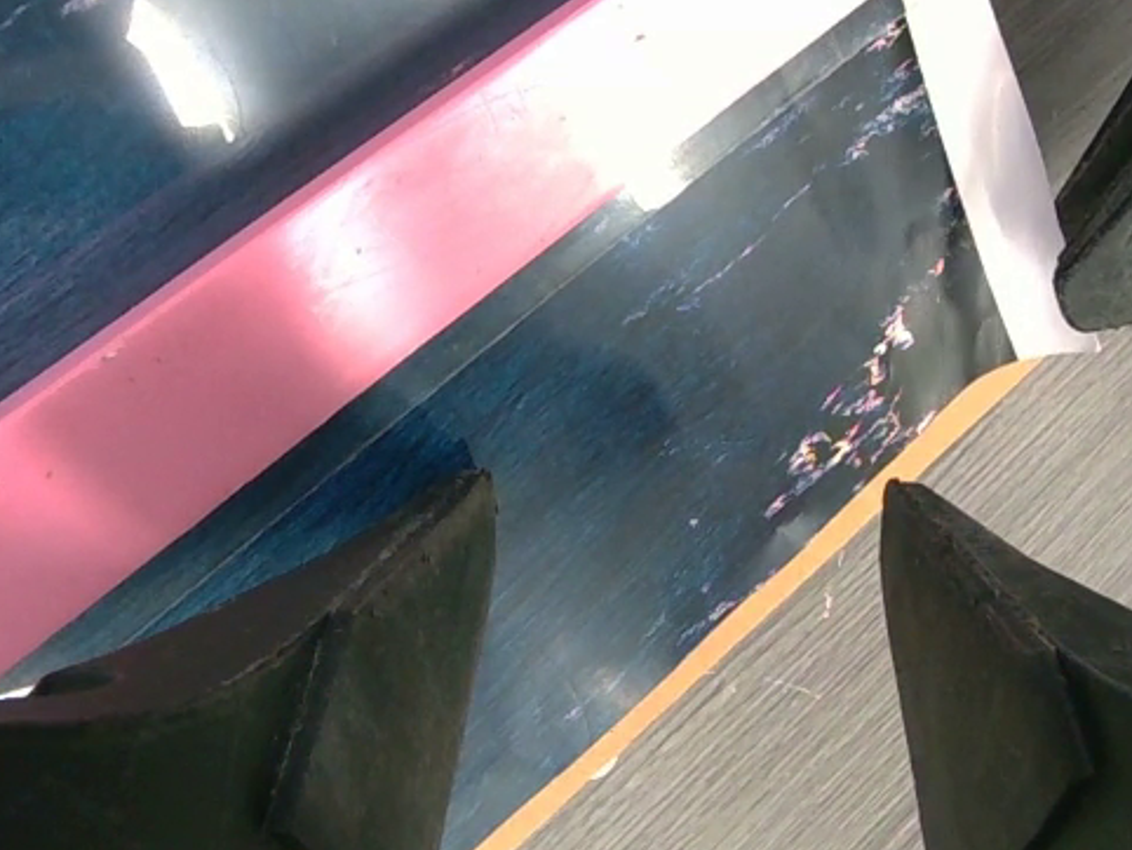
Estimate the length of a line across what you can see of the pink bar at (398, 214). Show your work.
Real span ≈ 2.0 cm
Opposite edges: (355, 154), (465, 309)
Span in the image = √((465 - 355)² + (309 - 154)²) = 190 px
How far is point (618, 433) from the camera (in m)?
0.161
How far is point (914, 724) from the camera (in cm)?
12.2
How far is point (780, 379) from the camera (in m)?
0.176
